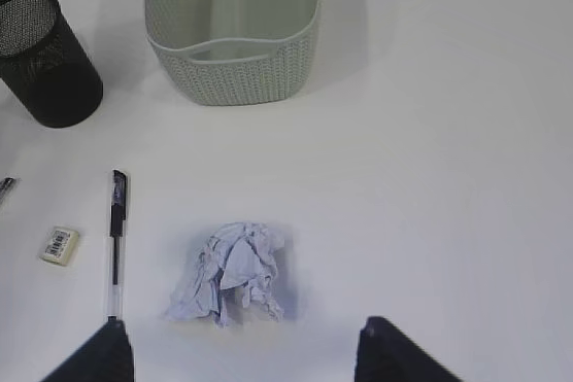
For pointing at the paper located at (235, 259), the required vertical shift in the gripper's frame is down.
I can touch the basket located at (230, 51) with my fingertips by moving 0 cm left, 3 cm up and 34 cm forward.
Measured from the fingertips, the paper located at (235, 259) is 27 cm away.
